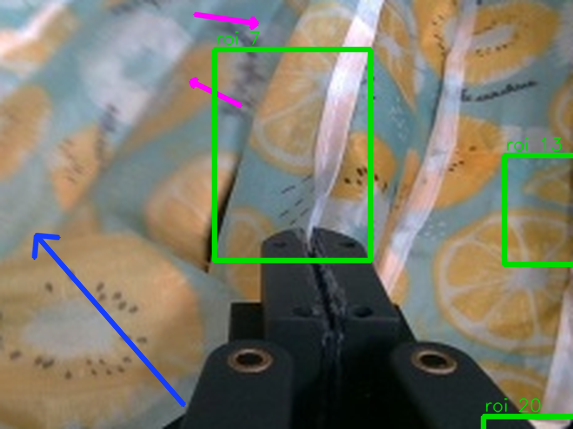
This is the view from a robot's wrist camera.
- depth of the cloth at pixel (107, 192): 18.2 centimetres.
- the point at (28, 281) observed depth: 15.8 centimetres.
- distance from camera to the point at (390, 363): 7.1 centimetres.
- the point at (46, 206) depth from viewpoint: 17.8 centimetres.
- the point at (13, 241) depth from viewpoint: 16.8 centimetres.
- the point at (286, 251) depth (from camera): 10.2 centimetres.
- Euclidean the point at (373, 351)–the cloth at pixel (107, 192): 13.0 centimetres.
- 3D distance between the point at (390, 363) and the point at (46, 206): 14.5 centimetres.
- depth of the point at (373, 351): 7.9 centimetres.
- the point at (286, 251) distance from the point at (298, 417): 3.2 centimetres.
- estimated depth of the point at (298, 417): 8.0 centimetres.
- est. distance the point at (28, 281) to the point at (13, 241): 1.8 centimetres.
